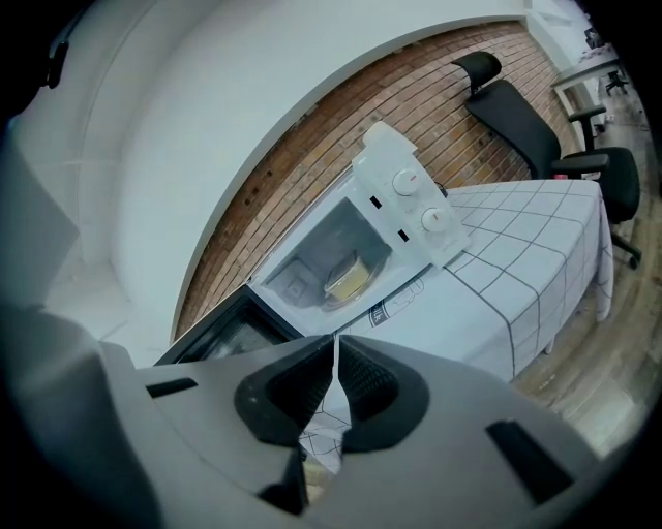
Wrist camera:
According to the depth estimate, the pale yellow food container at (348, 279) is 34.5 centimetres from the camera.
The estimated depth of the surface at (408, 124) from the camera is 52.9 centimetres.
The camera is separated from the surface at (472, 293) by 17.7 centimetres.
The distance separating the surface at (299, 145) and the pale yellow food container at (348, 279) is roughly 67.4 centimetres.
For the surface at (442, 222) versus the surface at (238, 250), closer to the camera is the surface at (442, 222).
